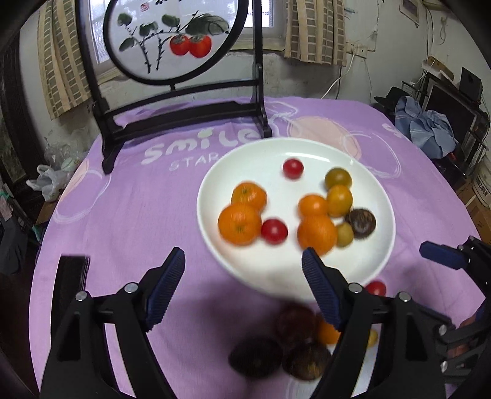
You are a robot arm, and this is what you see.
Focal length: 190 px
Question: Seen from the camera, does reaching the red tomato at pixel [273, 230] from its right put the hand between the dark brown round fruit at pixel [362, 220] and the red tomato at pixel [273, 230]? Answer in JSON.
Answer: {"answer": "yes"}

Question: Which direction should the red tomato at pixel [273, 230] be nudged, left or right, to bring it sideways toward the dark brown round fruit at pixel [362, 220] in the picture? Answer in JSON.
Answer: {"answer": "right"}

